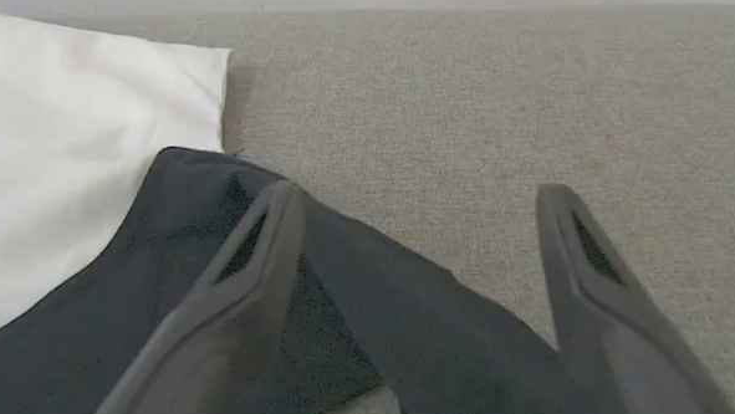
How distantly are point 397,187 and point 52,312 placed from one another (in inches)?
5.17

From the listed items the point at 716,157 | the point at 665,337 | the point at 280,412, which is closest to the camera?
the point at 665,337

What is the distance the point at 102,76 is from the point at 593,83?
0.807ft

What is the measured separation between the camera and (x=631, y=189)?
10.00 inches

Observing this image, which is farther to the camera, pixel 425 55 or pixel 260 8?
pixel 260 8

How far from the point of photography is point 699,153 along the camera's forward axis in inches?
10.57

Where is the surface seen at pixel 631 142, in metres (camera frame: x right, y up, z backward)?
(0.122, 0.029, -0.274)

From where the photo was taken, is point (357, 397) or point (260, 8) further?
point (260, 8)

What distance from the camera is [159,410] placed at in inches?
2.82

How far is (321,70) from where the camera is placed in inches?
12.91

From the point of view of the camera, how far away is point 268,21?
380 millimetres

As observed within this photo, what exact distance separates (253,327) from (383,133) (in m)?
0.205

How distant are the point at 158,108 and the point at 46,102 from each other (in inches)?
2.20

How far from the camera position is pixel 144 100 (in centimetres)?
28.2

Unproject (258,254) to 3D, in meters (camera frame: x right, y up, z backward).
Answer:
(-0.016, -0.007, -0.091)

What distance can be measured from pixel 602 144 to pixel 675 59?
9.9 cm

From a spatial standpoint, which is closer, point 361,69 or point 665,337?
point 665,337

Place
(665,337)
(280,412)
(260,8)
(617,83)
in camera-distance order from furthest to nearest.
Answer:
1. (260,8)
2. (617,83)
3. (280,412)
4. (665,337)

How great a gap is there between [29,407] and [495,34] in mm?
288

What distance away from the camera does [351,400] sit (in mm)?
202

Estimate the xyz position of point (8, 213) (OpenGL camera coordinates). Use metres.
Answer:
(-0.143, -0.002, -0.257)

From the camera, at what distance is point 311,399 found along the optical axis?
20.0 cm

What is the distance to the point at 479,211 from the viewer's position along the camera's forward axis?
0.815ft
